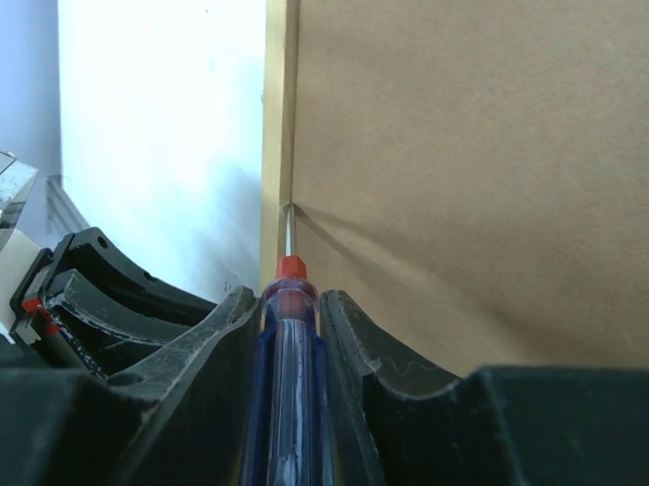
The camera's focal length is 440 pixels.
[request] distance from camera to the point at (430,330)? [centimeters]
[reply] roughly 18.6 cm
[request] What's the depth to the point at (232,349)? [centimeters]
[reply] roughly 9.7 cm
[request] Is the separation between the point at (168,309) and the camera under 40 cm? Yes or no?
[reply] yes
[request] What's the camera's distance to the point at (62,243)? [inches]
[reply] roughly 8.7 in
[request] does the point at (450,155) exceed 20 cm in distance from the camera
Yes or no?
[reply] no
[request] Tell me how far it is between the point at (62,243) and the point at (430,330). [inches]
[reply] roughly 7.4 in
